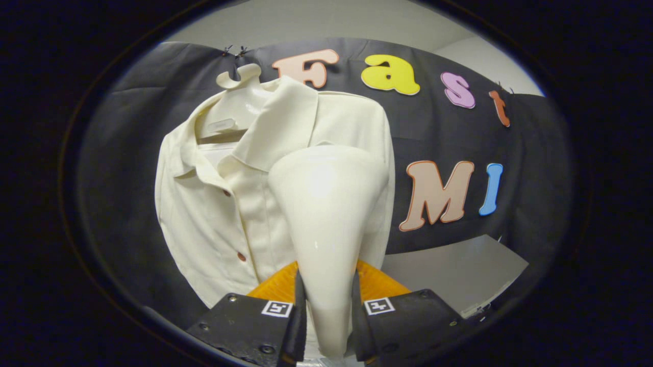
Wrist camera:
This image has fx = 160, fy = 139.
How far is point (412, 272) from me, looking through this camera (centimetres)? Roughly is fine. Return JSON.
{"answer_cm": 34}

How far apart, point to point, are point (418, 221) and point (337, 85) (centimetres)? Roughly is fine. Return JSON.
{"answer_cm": 66}

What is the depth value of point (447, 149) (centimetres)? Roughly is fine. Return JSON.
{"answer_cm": 50}

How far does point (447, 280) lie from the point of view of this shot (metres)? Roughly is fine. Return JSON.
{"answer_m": 0.28}

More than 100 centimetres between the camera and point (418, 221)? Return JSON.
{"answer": false}

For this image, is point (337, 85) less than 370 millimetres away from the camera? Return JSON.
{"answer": false}

